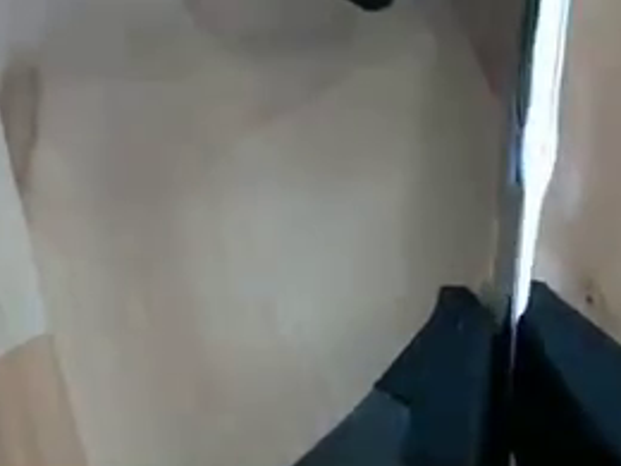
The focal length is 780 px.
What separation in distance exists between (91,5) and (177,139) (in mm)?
29

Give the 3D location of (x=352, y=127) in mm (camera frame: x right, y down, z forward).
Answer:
(6, -14, 103)

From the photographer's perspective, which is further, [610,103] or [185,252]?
[185,252]

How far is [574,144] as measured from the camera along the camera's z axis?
90 millimetres

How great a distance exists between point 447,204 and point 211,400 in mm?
40

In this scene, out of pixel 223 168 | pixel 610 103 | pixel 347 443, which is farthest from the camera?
pixel 223 168

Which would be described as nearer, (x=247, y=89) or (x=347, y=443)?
(x=347, y=443)

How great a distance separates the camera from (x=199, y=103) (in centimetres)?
11.3

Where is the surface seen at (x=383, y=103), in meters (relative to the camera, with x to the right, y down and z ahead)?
(0.010, -0.017, 0.101)

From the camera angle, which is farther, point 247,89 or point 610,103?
point 247,89

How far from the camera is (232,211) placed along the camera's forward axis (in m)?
0.11

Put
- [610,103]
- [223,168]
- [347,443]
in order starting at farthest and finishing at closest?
[223,168]
[610,103]
[347,443]

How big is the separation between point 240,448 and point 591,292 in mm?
48

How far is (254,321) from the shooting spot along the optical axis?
104 mm

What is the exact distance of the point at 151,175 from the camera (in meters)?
0.12

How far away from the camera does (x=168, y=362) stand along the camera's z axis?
4.27 inches

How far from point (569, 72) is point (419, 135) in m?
0.02

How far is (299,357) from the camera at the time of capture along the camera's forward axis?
10.0cm

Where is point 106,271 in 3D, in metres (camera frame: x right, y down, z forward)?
(-0.028, 0.005, 0.115)

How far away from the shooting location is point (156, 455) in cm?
10.7

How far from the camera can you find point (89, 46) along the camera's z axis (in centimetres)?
12.4

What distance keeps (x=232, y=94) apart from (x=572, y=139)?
0.05 metres
